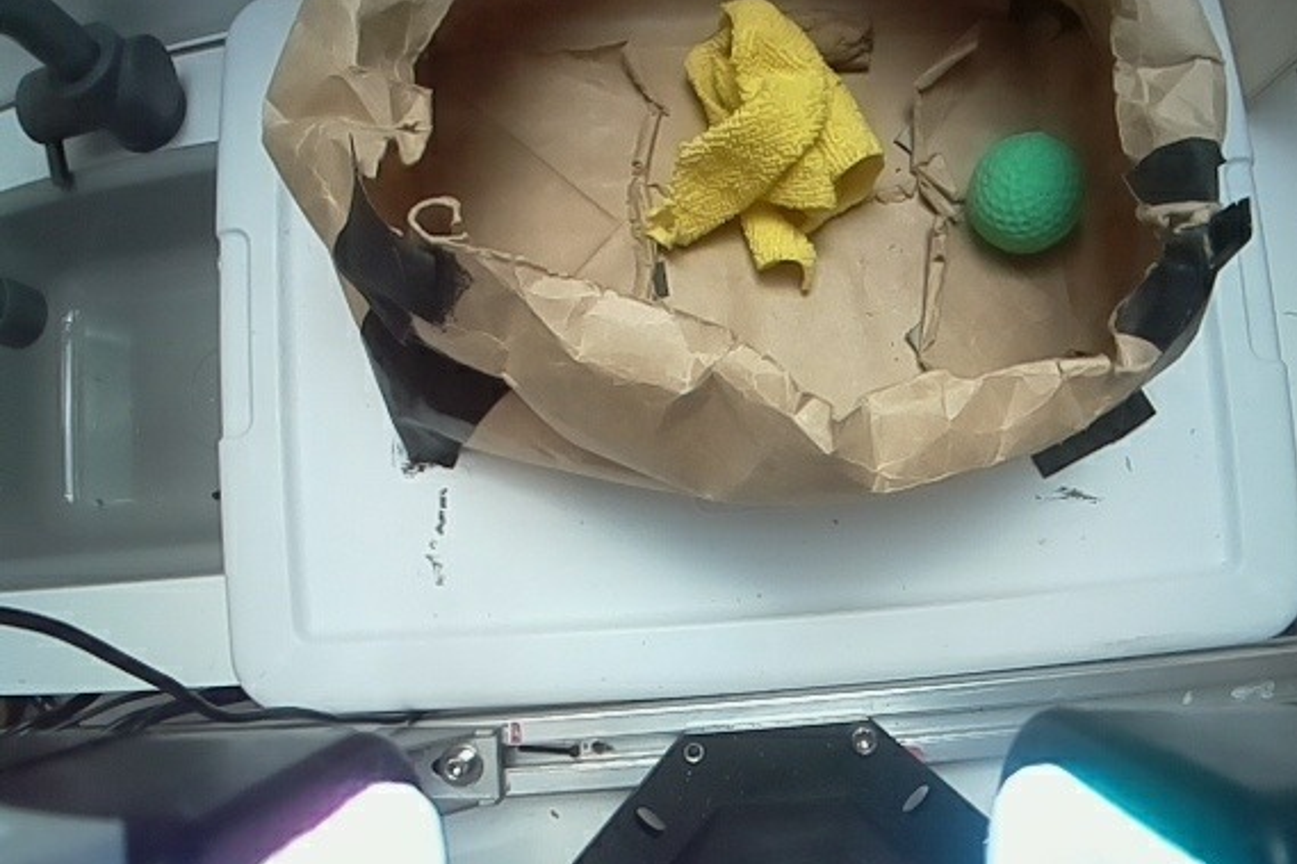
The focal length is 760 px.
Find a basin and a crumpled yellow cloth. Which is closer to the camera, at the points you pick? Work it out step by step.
Basin: pixel (110, 388), depth ~ 31.9 cm
Crumpled yellow cloth: pixel (764, 140), depth ~ 24.7 cm
Depths: 24.7 < 31.9
Answer: crumpled yellow cloth
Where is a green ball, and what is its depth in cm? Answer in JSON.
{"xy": [1026, 190], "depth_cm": 25.5}
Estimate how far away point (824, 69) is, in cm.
25.2
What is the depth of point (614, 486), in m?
0.290
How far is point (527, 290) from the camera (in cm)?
18.8
